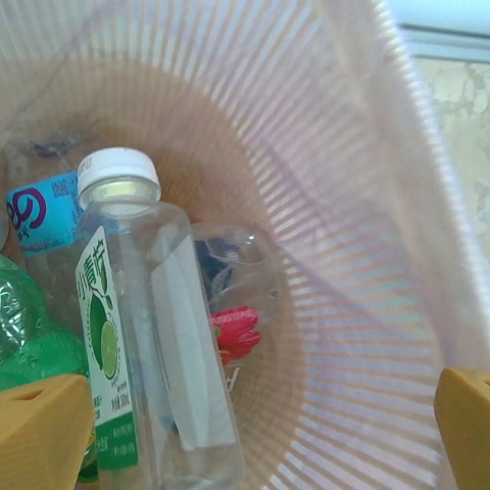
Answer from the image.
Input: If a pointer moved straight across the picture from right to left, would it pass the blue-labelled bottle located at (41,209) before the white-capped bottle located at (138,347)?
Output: no
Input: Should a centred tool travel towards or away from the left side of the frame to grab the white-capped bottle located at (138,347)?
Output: towards
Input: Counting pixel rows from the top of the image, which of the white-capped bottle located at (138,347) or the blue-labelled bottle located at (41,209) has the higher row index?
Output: the white-capped bottle
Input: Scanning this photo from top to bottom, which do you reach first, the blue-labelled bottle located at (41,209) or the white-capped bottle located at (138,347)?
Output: the blue-labelled bottle
